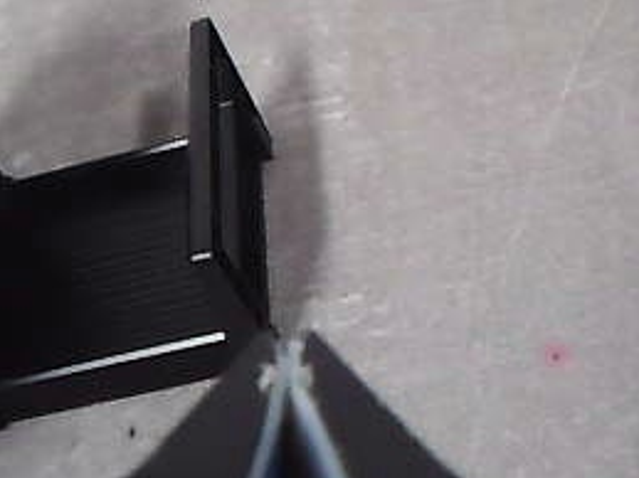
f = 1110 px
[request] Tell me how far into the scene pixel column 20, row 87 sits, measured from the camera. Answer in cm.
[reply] ~56.4 cm
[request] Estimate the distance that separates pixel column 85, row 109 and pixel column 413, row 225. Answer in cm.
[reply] ~18.9 cm
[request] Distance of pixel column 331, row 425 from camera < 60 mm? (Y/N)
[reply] N
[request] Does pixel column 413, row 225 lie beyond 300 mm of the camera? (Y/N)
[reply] Y
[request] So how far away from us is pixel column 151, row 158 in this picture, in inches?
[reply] ~18.9 in
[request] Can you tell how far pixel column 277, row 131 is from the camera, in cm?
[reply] ~49.4 cm
